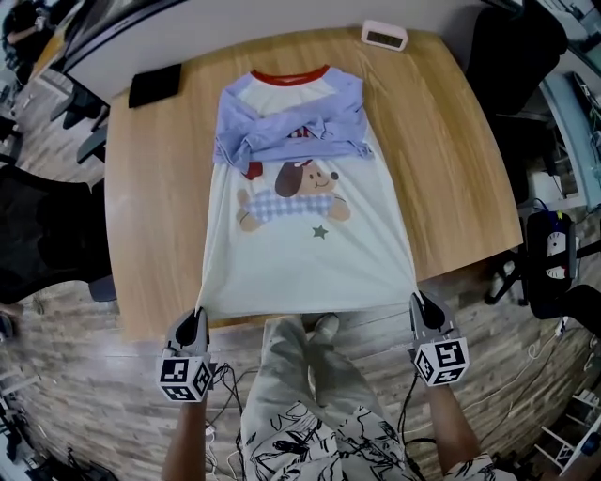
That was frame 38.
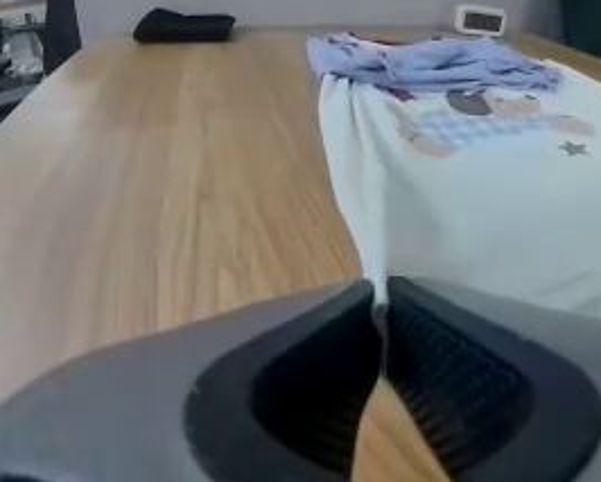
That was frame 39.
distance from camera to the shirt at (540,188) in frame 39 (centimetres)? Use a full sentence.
The distance from the camera to the shirt at (540,188) in frame 39 is 22 cm.
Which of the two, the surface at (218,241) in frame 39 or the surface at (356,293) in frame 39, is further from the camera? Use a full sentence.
As for the surface at (218,241) in frame 39 and the surface at (356,293) in frame 39, the farther away is the surface at (218,241) in frame 39.
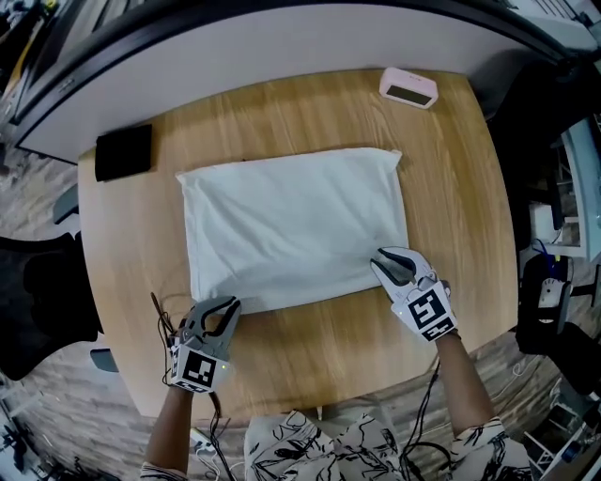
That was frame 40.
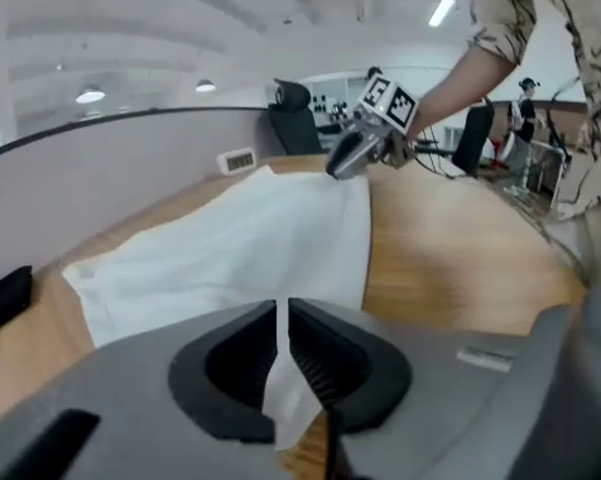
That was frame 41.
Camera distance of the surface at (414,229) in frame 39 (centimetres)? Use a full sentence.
The estimated depth of the surface at (414,229) in frame 39 from the camera is 20 cm.
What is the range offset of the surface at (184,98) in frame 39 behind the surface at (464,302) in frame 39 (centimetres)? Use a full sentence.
From the camera, the surface at (184,98) in frame 39 is more distant than the surface at (464,302) in frame 39 by 28 cm.
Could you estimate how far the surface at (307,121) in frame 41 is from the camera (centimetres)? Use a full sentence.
The camera sees the surface at (307,121) in frame 41 at a depth of 106 cm.
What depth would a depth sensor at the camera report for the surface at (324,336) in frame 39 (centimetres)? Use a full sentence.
The distance from the camera to the surface at (324,336) in frame 39 is 9 cm.
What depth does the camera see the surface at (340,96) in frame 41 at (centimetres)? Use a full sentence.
The surface at (340,96) in frame 41 appears at a camera distance of 504 cm.
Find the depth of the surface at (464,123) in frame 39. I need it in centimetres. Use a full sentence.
The range from the camera to the surface at (464,123) in frame 39 is 31 cm.
